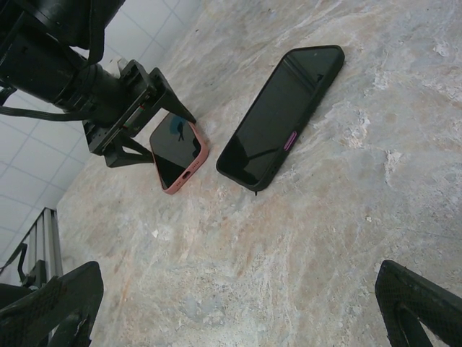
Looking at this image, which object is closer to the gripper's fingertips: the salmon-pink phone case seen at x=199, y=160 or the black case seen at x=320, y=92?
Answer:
black case
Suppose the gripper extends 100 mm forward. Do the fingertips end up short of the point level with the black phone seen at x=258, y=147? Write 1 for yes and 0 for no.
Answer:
1
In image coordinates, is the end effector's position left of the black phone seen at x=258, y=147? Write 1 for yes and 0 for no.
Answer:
1
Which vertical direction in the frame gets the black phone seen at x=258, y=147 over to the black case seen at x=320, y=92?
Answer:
up
